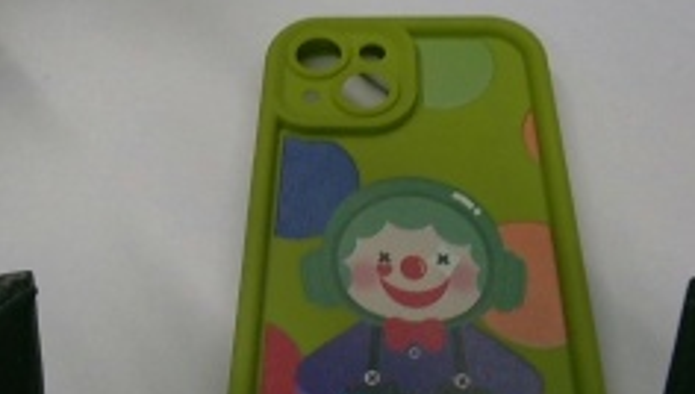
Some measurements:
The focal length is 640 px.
Query: At what distance from the camera does the point at (98, 383) appear in cm?
Result: 13.9
Query: camera to the point at (269, 298) distance pls
Answer in cm.
Result: 14.0
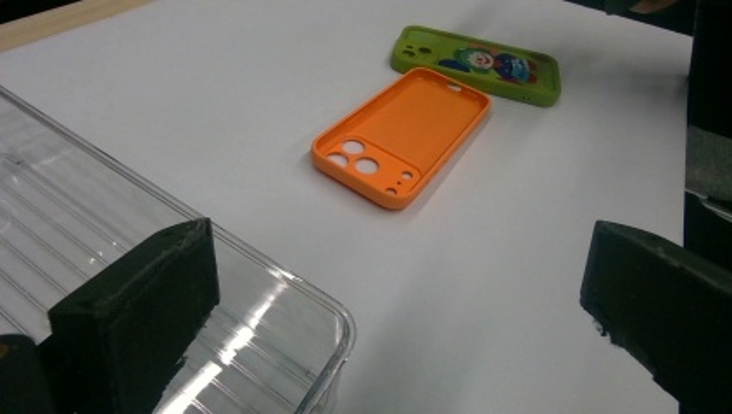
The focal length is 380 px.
Query: At what distance from the camera does the point at (102, 213) appear in cm?
Result: 21.1
Query: camera to the point at (337, 323) distance pls
Answer in cm.
Result: 17.8
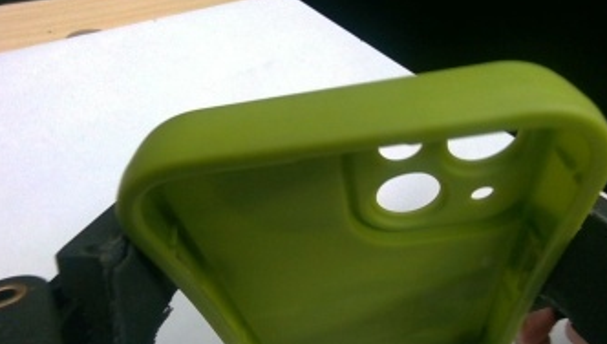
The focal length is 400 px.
Query: At what distance from the camera does the point at (392, 302) appear in cm?
Result: 9.7
Query: camera to the point at (214, 50) distance pls
Answer in cm.
Result: 37.3
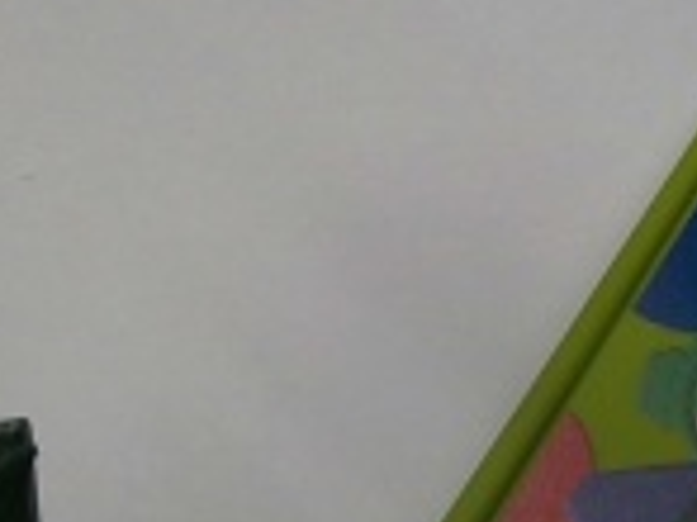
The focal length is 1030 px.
Query: At what distance from the camera does the point at (282, 54) appear in cm?
Result: 23.0
Query: camera to the point at (263, 87) distance pls
Answer in cm.
Result: 22.4
